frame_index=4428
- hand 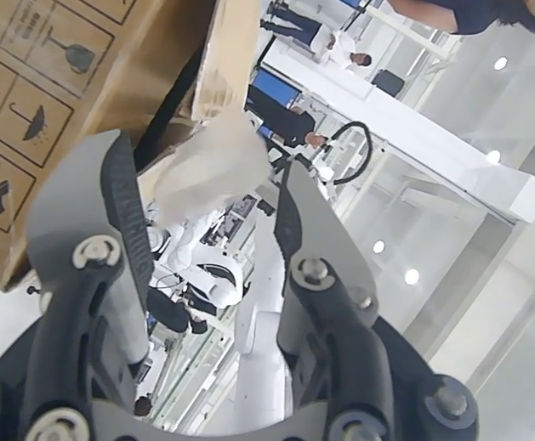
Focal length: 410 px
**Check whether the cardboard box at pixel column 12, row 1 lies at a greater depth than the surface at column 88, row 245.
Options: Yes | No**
Yes

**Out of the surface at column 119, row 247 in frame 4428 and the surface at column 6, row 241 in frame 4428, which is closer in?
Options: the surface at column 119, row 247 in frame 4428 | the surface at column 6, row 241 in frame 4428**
the surface at column 119, row 247 in frame 4428

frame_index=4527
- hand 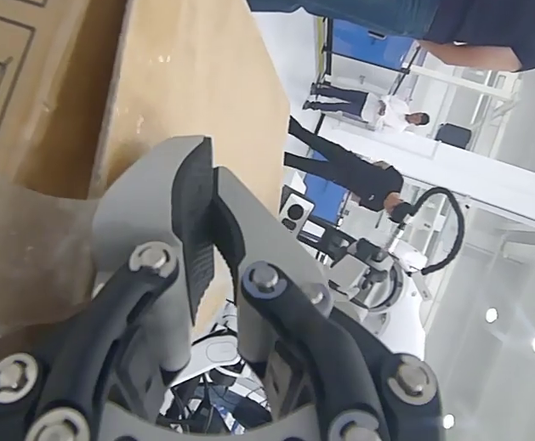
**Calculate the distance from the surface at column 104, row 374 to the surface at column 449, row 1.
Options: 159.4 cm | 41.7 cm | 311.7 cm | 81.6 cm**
159.4 cm

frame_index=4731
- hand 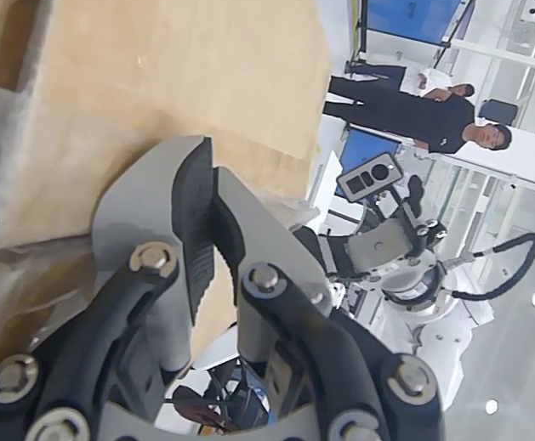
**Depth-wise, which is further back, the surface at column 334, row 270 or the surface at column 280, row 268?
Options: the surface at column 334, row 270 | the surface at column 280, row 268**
the surface at column 334, row 270

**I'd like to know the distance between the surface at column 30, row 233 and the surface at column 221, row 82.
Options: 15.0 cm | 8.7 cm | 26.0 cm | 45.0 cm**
8.7 cm

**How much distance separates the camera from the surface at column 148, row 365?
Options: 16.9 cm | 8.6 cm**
8.6 cm

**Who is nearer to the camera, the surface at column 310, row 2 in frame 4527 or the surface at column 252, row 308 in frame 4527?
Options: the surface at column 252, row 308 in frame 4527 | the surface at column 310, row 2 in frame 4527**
the surface at column 252, row 308 in frame 4527

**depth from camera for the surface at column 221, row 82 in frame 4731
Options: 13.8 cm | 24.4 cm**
13.8 cm

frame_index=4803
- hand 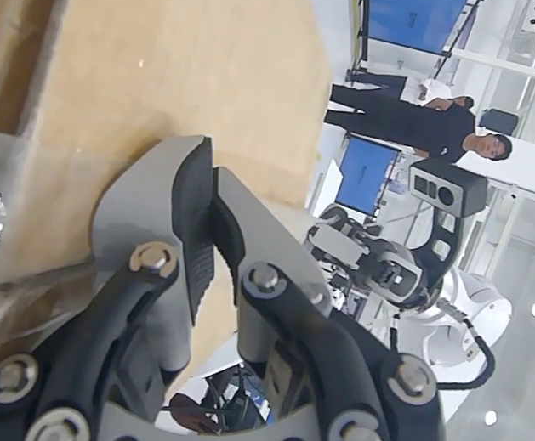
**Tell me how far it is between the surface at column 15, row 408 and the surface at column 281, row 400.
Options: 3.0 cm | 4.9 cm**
4.9 cm

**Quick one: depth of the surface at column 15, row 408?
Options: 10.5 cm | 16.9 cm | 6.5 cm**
6.5 cm

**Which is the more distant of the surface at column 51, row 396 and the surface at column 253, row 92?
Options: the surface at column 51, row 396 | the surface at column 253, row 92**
the surface at column 253, row 92

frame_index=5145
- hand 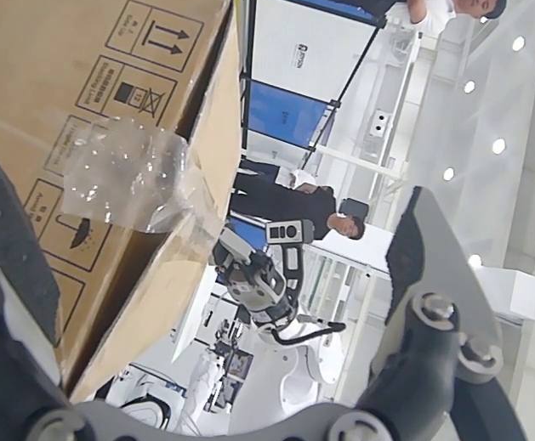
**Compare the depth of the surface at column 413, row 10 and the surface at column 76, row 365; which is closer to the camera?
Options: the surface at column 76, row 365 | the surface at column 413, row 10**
the surface at column 76, row 365

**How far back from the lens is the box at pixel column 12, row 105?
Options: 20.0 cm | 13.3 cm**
20.0 cm

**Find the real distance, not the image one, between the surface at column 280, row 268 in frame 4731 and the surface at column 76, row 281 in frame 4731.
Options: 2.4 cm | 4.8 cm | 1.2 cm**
4.8 cm

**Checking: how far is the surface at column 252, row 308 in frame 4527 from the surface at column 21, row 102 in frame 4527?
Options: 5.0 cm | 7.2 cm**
7.2 cm

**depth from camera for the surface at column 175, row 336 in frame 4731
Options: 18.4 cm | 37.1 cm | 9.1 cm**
9.1 cm

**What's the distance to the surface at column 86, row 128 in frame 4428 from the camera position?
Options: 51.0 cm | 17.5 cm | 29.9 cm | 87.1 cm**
17.5 cm

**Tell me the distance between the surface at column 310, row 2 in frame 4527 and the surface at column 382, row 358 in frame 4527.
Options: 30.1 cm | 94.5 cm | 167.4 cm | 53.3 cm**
167.4 cm

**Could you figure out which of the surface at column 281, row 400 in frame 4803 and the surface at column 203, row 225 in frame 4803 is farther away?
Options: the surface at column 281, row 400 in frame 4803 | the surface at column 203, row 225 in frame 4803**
the surface at column 203, row 225 in frame 4803

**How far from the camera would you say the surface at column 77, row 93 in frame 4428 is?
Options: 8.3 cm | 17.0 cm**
17.0 cm

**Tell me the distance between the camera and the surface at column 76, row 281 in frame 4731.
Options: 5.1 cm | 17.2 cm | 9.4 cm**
9.4 cm

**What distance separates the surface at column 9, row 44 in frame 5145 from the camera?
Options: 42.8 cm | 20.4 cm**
20.4 cm

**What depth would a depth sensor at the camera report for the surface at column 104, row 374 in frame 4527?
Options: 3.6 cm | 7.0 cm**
7.0 cm

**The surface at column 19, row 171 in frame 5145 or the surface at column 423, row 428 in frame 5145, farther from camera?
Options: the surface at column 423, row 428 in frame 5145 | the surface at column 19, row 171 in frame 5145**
the surface at column 19, row 171 in frame 5145

